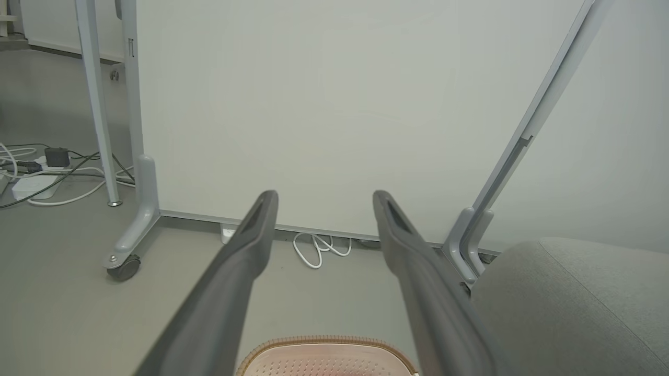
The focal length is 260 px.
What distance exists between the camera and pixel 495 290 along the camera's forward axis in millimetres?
569

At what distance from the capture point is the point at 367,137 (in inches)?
26.38

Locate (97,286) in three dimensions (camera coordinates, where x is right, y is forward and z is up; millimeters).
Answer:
(-538, 555, -242)

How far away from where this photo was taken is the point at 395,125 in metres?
0.661

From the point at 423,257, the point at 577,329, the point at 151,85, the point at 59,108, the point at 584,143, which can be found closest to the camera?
the point at 423,257

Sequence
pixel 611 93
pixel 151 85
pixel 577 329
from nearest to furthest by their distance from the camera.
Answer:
pixel 577 329 → pixel 151 85 → pixel 611 93

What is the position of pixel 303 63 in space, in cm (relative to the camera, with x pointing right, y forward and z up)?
(-6.9, 56.8, 26.2)

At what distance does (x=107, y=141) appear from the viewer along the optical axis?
2.366 feet

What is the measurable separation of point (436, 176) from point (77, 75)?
7.513 ft

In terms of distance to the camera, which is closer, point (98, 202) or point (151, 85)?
point (151, 85)

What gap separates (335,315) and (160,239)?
531 millimetres

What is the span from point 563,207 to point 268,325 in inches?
40.02

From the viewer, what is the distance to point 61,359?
42.2cm

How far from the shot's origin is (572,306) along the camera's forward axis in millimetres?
417

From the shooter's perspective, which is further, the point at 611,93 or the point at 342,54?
the point at 611,93

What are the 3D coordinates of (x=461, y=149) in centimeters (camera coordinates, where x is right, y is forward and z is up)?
(35.7, 71.5, 8.9)

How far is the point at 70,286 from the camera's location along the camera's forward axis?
1.758 feet

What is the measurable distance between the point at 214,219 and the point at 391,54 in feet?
2.119

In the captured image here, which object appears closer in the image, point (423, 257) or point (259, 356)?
point (423, 257)

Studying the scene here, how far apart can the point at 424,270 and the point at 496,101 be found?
74.8cm

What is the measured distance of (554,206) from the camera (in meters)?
0.856

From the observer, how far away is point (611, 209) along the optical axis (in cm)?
88.5

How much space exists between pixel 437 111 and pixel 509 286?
43.8 centimetres
